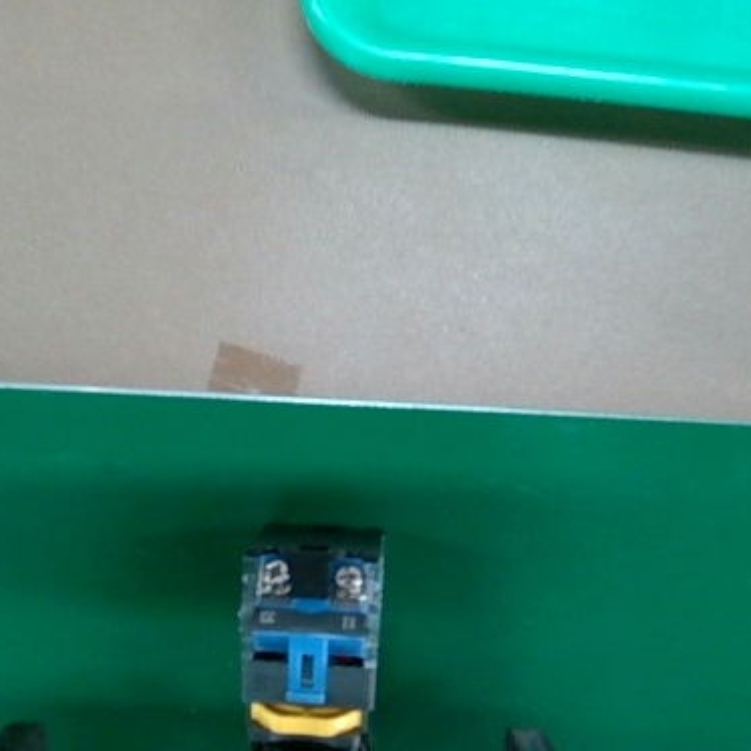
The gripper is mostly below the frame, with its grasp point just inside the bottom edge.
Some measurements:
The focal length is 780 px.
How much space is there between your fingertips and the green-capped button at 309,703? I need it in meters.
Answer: 0.013 m
